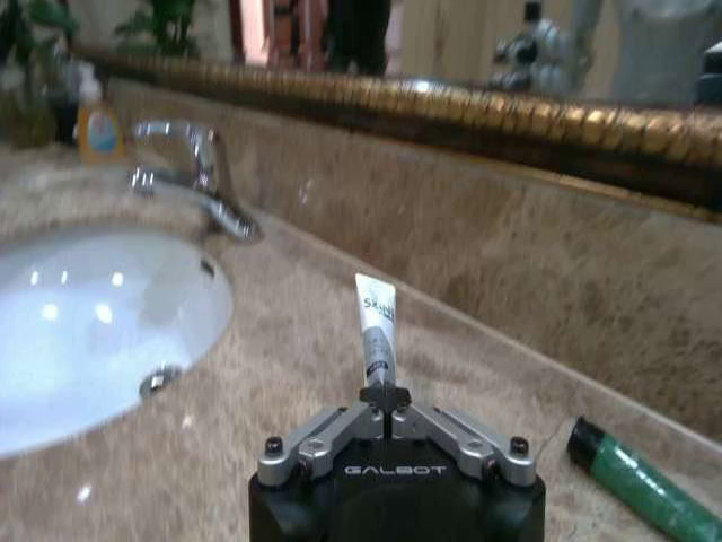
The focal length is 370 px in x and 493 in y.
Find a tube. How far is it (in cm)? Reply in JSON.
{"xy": [377, 296], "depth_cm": 26.7}
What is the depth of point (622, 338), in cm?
29.4
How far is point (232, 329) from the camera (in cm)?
37.7
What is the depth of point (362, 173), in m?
0.447
